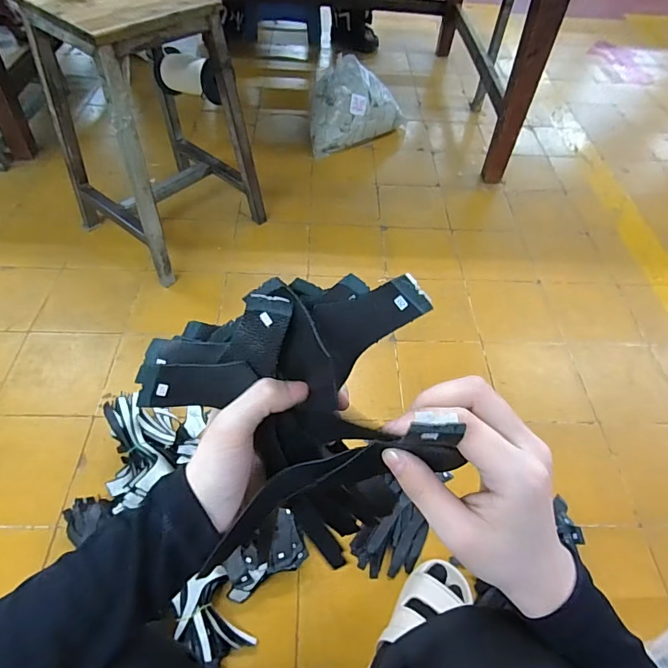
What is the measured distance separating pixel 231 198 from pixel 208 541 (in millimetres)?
1110

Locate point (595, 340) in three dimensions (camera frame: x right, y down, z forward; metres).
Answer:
(0.596, 0.014, 1.015)

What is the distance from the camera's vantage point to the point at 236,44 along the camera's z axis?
1.733m

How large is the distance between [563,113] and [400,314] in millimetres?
1742

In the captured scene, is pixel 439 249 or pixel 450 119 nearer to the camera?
pixel 439 249

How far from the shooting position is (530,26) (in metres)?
1.048

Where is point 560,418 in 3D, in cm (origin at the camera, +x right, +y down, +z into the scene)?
(45.7, 17.1, 89.7)

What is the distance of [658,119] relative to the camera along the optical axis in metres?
1.623

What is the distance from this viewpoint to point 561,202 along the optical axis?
4.295 ft

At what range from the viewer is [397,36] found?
184.8 cm

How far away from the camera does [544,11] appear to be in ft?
3.312

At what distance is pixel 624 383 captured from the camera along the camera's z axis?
949 mm

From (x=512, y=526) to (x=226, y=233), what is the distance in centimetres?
106.8

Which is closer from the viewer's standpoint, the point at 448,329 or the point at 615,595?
the point at 615,595

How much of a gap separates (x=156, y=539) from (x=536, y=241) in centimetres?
121.6

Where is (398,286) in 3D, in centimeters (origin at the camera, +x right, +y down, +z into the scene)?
(3.8, -2.8, 26.1)

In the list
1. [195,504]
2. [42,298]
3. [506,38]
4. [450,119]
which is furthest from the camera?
[450,119]

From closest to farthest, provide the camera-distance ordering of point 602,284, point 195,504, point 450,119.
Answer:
point 195,504 → point 602,284 → point 450,119

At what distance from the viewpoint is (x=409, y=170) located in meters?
1.349

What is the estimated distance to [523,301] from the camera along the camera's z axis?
1.077 metres

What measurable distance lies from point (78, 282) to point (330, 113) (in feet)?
2.772

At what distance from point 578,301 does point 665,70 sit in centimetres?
144.4

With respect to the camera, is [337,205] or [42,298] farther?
[337,205]
